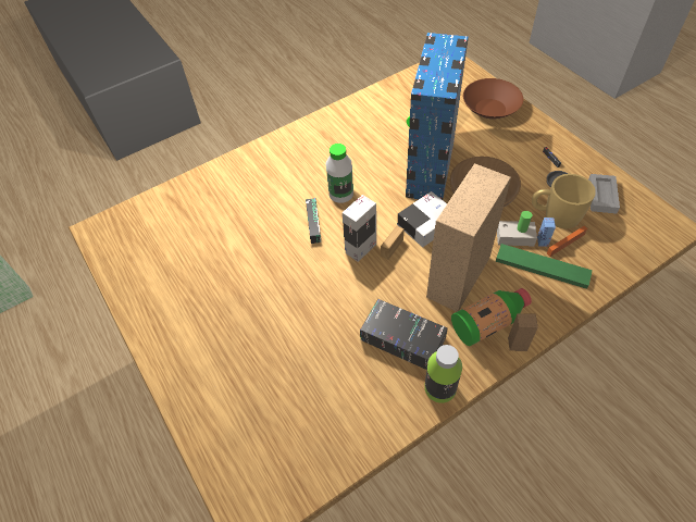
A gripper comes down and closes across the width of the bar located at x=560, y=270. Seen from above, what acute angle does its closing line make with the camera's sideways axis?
63°.
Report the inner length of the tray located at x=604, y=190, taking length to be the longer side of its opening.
0.06 metres.
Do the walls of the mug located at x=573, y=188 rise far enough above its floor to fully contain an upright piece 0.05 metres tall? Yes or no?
Yes.
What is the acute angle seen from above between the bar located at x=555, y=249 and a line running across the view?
33°.
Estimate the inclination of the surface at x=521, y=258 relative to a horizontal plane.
1°.
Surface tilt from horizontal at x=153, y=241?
0°.
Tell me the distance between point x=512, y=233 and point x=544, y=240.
0.06 metres.
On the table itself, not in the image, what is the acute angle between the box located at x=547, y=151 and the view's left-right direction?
67°.
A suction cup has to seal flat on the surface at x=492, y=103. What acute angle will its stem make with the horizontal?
88°.
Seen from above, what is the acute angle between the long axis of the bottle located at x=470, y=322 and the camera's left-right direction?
28°.
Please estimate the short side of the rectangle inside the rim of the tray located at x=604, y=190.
0.03 metres.
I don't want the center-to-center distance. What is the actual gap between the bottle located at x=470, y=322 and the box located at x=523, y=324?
0.01 metres.
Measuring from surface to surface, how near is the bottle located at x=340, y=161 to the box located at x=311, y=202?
0.03 metres.
